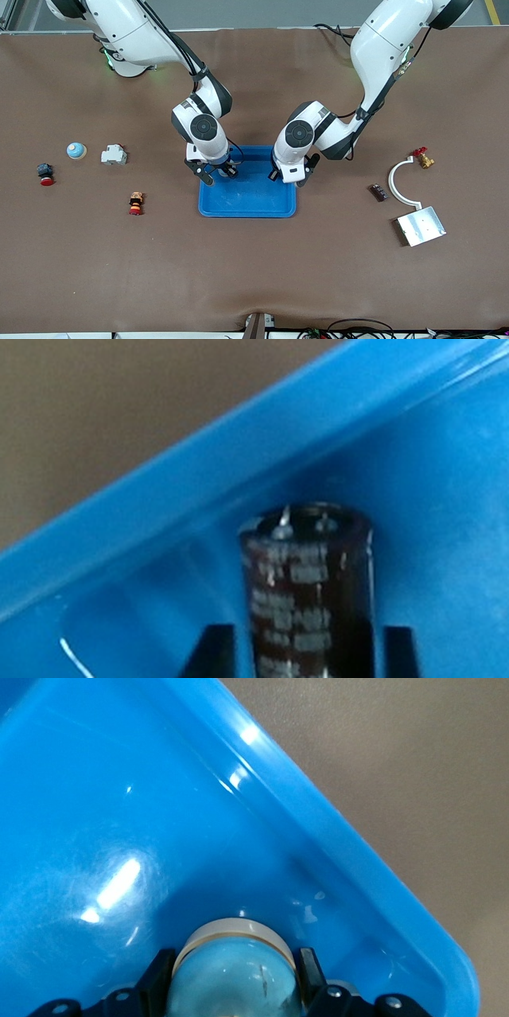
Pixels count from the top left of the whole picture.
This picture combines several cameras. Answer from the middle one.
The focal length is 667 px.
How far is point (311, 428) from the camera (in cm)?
12.5
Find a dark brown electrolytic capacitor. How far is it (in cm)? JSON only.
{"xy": [307, 619], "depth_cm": 13.2}
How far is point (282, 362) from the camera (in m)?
0.157
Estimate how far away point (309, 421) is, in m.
0.125
